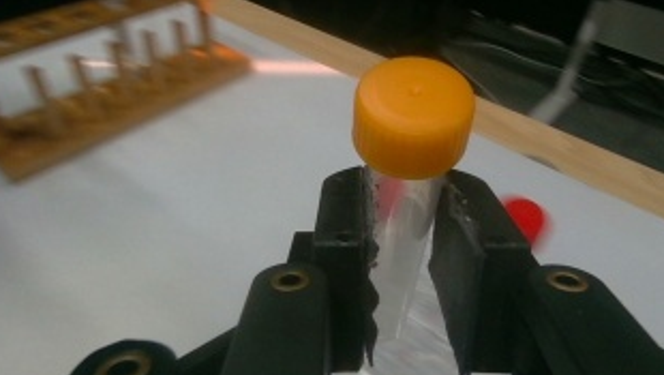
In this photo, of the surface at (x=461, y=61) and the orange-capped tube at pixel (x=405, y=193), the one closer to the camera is the orange-capped tube at pixel (x=405, y=193).
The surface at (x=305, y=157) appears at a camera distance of 15.3in.
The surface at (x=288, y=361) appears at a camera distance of 2.2in.
